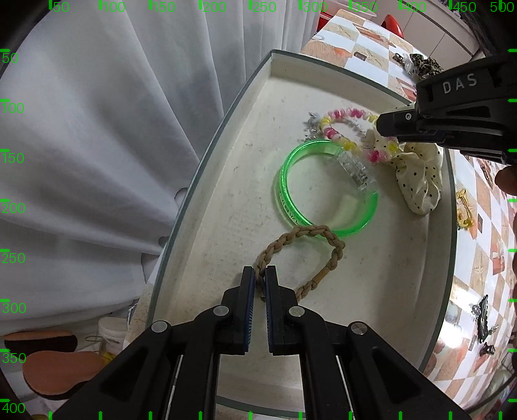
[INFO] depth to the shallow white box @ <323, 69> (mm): 153
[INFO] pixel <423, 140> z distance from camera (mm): 100
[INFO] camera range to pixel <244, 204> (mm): 146
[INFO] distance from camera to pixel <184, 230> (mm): 124
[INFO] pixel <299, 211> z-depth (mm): 137
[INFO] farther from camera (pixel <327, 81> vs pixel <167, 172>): pixel <167, 172>
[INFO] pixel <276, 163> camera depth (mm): 153
